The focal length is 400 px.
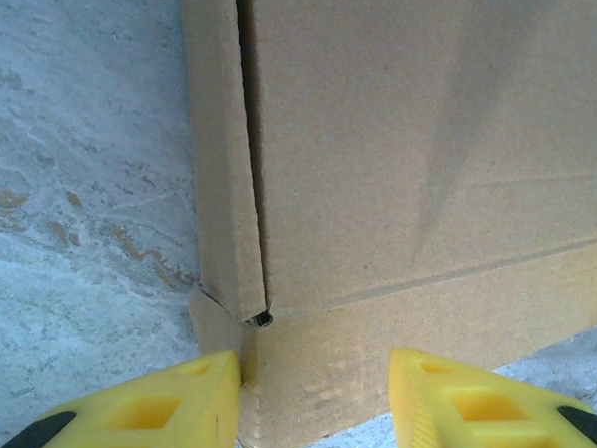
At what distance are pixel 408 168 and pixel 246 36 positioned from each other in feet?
0.156

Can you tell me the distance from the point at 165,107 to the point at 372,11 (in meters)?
0.064

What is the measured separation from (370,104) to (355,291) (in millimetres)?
43

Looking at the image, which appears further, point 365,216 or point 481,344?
point 481,344

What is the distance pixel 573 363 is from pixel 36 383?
0.896 feet

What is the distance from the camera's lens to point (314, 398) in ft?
0.316

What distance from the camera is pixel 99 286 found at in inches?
4.37

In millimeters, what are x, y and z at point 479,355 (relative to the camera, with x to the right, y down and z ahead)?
(60, 44, 129)

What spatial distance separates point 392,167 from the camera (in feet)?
0.303

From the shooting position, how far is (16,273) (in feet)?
0.333

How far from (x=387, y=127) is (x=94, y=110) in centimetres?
7.8

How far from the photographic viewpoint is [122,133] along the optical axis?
110 millimetres

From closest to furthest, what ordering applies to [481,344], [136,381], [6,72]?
[136,381] < [6,72] < [481,344]

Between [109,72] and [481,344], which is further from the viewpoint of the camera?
[481,344]

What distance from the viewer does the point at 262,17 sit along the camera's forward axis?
0.243ft

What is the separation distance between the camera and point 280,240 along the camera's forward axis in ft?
0.268

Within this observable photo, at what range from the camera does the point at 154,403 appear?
0.234 ft

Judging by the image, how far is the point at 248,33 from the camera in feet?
0.246

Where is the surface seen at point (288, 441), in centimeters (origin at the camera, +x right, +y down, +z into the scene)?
(-0.3, 5.4, 9.8)

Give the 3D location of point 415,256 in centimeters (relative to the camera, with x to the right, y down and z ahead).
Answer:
(3.0, 0.8, 10.2)

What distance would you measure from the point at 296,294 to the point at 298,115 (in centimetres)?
3.8

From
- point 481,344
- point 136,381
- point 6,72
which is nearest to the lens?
point 136,381

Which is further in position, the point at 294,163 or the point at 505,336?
the point at 505,336
